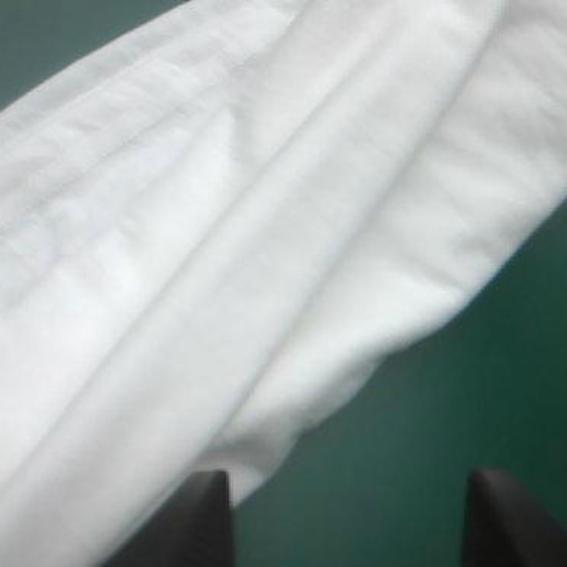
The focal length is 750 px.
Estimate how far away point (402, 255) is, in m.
0.272
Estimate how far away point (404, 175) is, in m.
0.278
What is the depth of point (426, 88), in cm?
26.4
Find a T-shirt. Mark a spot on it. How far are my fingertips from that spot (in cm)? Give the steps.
Where the fingertips would meet: pixel (357, 523), depth ≈ 12.0 cm
T-shirt: pixel (173, 244), depth ≈ 24.9 cm
Forward = object depth − fingertip depth = 24.9 − 12.0 = 12.9 cm
Right of the fingertips ≈ -5.9 cm
Down from the fingertips ≈ -5.9 cm
Distance = √(forward² + right² + down²) = √(12.9² + (-5.9)² + (-5.9)²) = 15.4 cm
